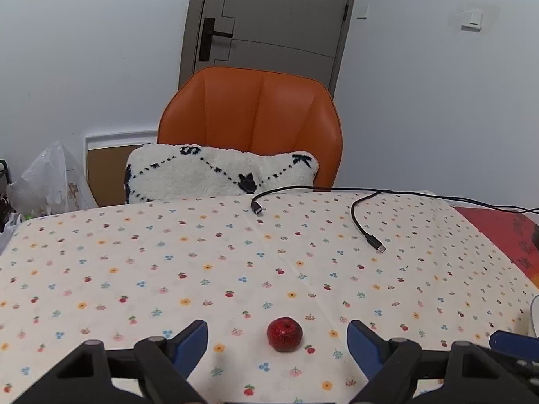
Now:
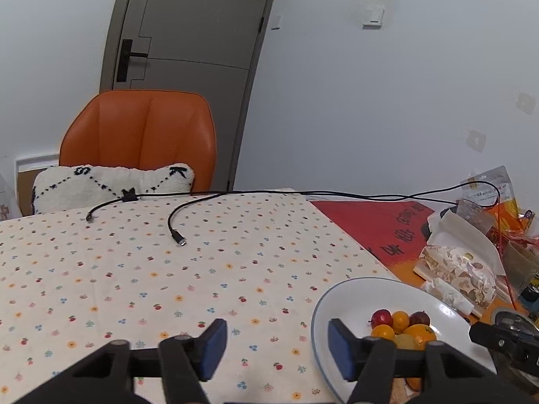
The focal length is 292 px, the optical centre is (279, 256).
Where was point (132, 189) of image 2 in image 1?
[249, 175]
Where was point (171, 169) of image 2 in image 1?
[294, 157]
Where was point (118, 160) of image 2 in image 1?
[229, 142]
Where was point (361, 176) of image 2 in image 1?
[461, 178]
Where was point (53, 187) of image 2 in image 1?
[155, 166]
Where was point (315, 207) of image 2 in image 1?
[461, 214]
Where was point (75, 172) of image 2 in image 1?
[181, 151]
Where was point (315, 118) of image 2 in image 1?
[412, 114]
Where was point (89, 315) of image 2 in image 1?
[331, 342]
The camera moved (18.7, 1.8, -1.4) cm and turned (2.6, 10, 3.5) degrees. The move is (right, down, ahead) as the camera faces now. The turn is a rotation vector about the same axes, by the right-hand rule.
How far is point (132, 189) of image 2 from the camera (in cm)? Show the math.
Match in image 1: (249, 175)
Lens distortion: too large to triangulate
Estimated depth ≈ 67.9 cm
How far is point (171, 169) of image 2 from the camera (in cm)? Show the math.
Match in image 1: (294, 157)
Lens distortion: too large to triangulate
Estimated depth ≈ 70.6 cm
